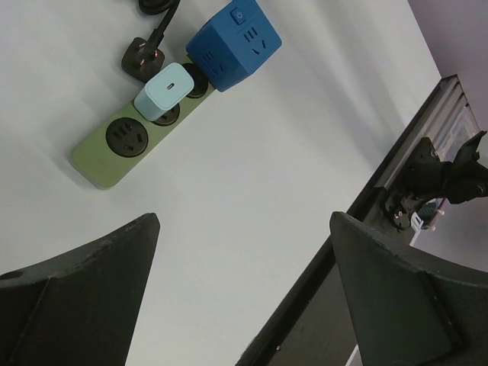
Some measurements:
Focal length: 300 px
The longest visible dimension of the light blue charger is 2.3 inches.
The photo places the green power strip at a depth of 10.2 inches.
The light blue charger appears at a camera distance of 9.8 inches.
